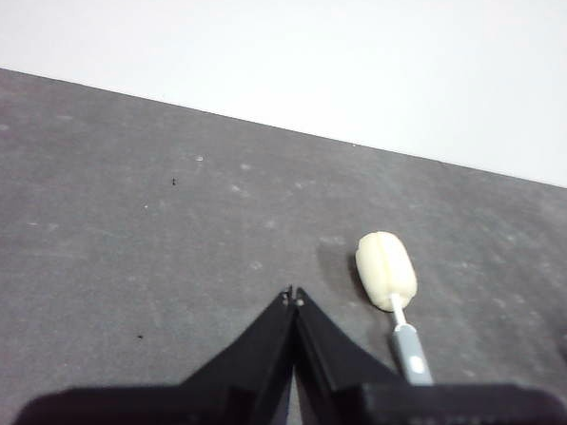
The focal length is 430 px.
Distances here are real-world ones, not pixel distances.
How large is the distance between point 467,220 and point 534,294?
165 mm

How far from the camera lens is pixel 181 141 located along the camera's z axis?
2.096 feet

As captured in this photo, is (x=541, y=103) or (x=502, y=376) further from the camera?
(x=541, y=103)

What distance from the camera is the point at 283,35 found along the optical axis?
2.339 ft

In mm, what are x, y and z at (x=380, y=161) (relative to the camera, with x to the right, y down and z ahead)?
(179, -95, 797)

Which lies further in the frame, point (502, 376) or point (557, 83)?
point (557, 83)

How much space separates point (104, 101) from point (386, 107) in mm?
490

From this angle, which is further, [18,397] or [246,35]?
[246,35]

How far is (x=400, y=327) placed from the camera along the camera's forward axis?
1.255 ft

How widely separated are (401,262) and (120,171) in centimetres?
33.9

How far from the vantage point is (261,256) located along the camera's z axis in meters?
0.448

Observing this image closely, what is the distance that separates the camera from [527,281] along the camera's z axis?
555 millimetres

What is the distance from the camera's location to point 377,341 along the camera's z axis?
0.386m

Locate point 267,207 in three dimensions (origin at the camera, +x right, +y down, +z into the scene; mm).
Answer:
(-20, -6, 539)

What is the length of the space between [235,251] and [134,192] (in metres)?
0.139

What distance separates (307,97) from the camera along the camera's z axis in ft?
2.553

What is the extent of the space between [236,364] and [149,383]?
0.236 metres

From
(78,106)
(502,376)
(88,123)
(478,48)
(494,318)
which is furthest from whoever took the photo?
(478,48)

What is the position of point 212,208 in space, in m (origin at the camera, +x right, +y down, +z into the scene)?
(-0.082, -0.004, 0.503)

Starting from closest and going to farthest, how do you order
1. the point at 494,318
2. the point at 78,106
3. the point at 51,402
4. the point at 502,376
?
the point at 51,402 < the point at 502,376 < the point at 494,318 < the point at 78,106

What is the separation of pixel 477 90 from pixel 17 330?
0.807m

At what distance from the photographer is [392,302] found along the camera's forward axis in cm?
41.1

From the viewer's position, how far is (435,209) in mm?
674
